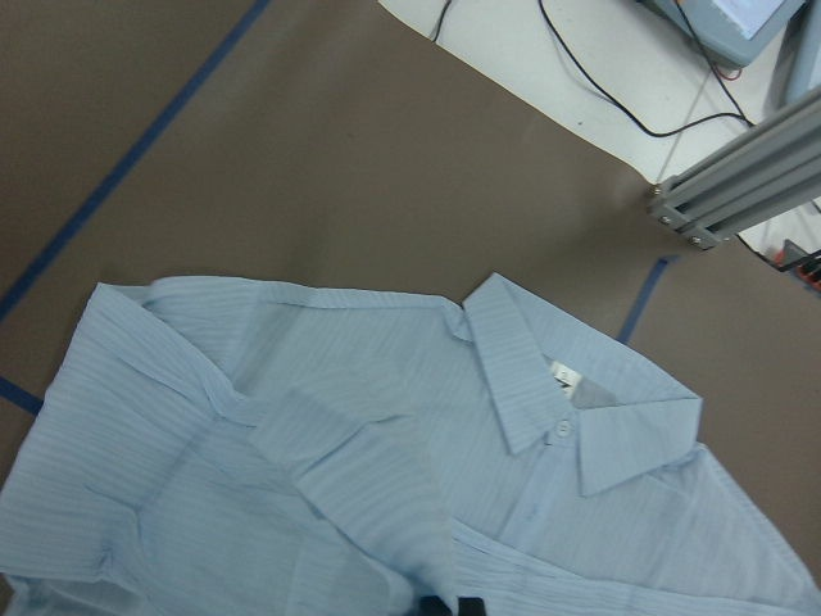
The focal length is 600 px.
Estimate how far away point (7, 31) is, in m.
0.428
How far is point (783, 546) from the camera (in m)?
0.482
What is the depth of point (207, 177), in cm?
43.8
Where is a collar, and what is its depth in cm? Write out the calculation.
Position in the image: (643, 433)
Edges: (476, 347), (674, 460)
Apparent size = sqrt((674 - 476)**2 + (460 - 347)**2) = 228 px
Actual size ~ 18.1 cm
Depth = focal length * actual size / apparent size = 600 * 18.1 / 228 = 47.6 cm
